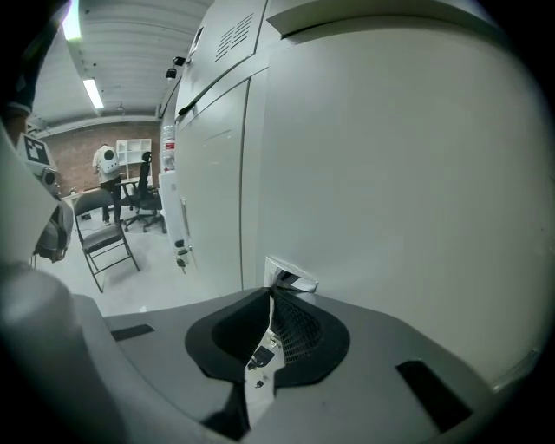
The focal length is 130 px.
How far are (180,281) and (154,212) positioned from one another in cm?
155.0

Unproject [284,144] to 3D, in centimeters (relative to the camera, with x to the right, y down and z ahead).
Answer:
(0.6, -4.9, 7.3)

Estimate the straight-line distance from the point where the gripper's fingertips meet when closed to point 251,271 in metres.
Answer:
0.032

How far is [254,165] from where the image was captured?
9.3 cm

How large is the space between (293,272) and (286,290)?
0.016 m

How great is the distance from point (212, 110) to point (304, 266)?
0.190 metres

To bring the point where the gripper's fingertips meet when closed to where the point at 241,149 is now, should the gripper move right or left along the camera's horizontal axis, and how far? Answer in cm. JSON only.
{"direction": "left", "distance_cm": 2.1}

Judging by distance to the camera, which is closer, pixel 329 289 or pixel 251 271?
pixel 329 289

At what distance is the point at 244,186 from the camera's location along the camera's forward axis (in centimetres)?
10.6

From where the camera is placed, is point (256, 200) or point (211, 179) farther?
point (211, 179)

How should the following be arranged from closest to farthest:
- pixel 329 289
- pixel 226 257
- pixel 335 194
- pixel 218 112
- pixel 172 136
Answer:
pixel 335 194 < pixel 329 289 < pixel 218 112 < pixel 226 257 < pixel 172 136

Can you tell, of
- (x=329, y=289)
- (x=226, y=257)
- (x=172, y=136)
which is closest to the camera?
(x=329, y=289)

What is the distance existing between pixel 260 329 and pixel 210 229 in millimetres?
143

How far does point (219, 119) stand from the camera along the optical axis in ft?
0.361

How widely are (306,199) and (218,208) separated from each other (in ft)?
0.346

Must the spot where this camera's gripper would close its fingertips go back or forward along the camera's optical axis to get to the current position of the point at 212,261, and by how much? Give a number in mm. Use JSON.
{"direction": "forward", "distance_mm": 97}

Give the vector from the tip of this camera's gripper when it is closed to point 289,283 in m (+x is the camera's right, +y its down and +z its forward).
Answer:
(0.019, -0.005, -0.006)

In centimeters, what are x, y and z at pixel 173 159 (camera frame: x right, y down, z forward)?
(-98.8, -63.1, 102.3)

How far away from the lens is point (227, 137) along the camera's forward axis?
0.108 m

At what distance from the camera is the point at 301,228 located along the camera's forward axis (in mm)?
92

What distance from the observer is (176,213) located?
1.142 metres

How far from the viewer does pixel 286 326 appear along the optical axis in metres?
0.081

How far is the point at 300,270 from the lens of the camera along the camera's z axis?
98 millimetres

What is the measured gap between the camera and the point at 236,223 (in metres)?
0.128

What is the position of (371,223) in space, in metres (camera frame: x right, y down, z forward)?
(0.052, -0.001, 0.061)

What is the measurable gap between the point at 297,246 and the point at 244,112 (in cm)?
11.7

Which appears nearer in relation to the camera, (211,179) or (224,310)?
(224,310)
